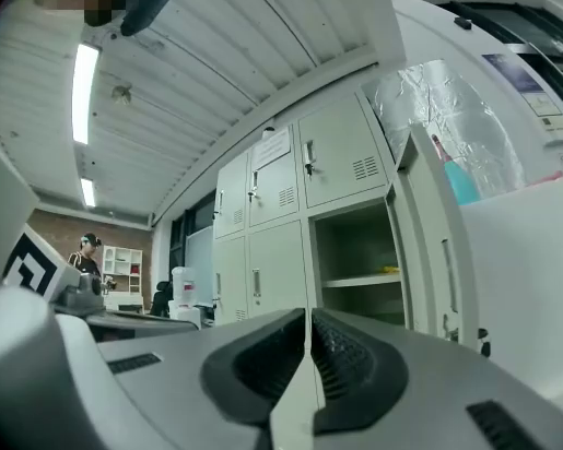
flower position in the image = No flower in this image.
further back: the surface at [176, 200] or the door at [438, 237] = surface at [176, 200]
